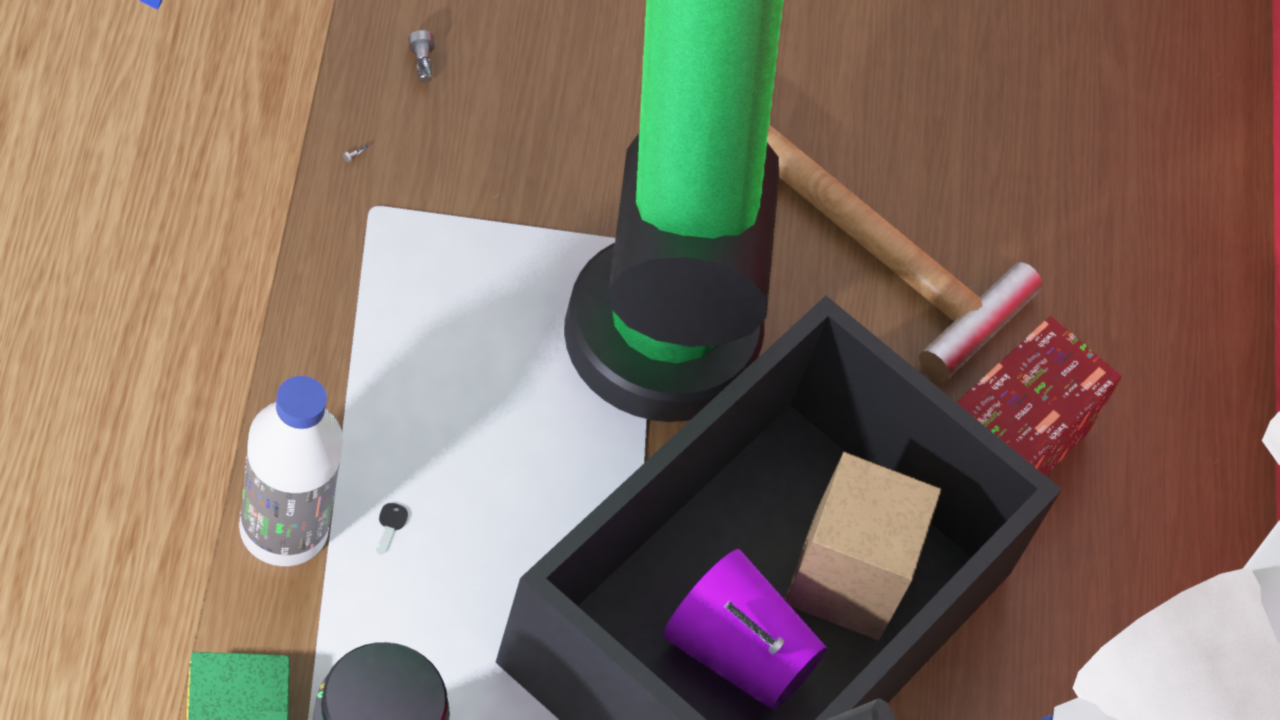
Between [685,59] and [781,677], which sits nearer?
[685,59]

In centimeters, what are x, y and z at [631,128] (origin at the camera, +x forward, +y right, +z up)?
(209.5, -0.6, 16.8)

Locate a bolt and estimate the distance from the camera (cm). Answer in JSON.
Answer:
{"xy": [422, 51], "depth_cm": 208.1}

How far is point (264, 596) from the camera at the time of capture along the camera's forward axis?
1851 mm

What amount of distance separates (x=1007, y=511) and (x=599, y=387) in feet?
0.945

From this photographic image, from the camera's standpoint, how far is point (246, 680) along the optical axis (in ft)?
5.830

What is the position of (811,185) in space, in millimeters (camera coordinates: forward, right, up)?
(2068, 123, 125)

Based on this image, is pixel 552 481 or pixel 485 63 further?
pixel 485 63

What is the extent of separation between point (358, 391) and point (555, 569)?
25.0 cm

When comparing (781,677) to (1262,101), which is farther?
(1262,101)

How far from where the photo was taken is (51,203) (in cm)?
292.7

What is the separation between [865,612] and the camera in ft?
6.168

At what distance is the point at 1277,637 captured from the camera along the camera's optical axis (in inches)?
50.41

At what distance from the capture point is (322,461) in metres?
1.769

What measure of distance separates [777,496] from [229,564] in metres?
0.370

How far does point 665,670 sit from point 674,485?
0.393ft

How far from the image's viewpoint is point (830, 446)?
1.976 meters

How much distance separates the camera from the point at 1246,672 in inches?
49.79

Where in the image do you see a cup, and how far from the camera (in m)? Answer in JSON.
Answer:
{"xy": [736, 641], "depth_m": 1.817}
